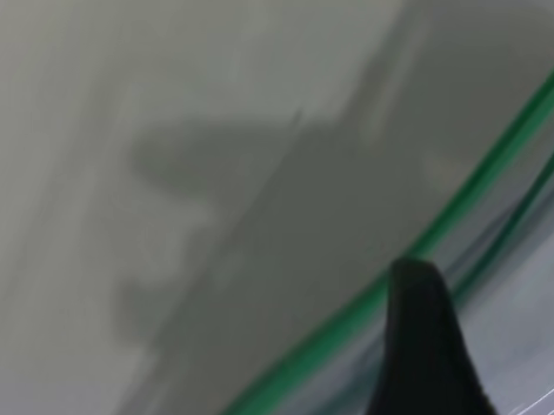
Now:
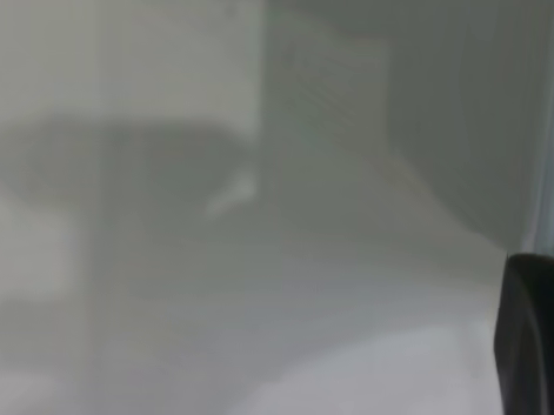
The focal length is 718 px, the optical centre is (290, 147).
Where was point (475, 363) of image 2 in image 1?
out of view
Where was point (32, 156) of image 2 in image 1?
[112, 262]
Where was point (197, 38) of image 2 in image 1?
[259, 158]
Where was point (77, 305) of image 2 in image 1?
[144, 397]
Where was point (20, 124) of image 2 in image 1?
[104, 232]
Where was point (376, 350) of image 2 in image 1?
out of view
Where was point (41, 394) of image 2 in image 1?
out of view
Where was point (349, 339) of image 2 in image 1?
out of view
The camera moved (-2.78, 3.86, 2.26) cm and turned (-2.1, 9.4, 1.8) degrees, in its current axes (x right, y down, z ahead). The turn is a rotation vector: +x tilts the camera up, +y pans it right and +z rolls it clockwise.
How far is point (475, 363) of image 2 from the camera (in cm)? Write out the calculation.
In image 1: out of view, so can't triangulate
Depth ~ 31.6 cm
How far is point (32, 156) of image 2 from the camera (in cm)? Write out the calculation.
In image 1: (112, 262)
Lens distortion: small
Corrected for the turn = (112, 262) rotated by (2.1, -9.4, -1.8) degrees = (-15, 249)
Disparity in y = 249 - 156 = 93 px
Pixels from centre = 249 - 147 = 102 px
Depth = (focal length * move down - pixels from centre * move ahead) / disparity = (718 * 3.86 - 102 * 2.26) / 93 = (2771.48 - 230.52) / 93 = 2540.96 / 93 = 27.3 cm
